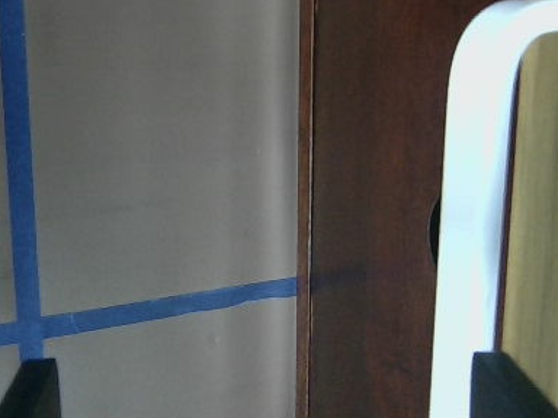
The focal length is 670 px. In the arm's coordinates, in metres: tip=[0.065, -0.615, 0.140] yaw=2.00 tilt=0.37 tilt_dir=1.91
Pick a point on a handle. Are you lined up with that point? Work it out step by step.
Handle: at (504, 28)
Going straight down, the gripper lands at: (119, 220)
Offset right in the image ≈ 0.052 m
Offset up in the image ≈ 0.080 m
Image right, in the arm's axes = (cos(yaw), sin(yaw)) = (cos(2.00), sin(2.00)) = (-0.416, 0.909)
Image up, in the arm's axes = (-sin(yaw), cos(yaw)) = (-0.909, -0.416)
Move = offset right × image right + offset up × image up = 0.052 × (-0.416, 0.909) + 0.080 × (-0.909, -0.416) = (-0.094, 0.014) m
New position = tip + move = (0.065, -0.615) + (-0.094, 0.014) = (-0.029, -0.601) m
Distance to move = √((-0.094)² + 0.014²) = 0.095 m
Lined up (within 0.02 m)? 0.095 ≥ 0.02, so no
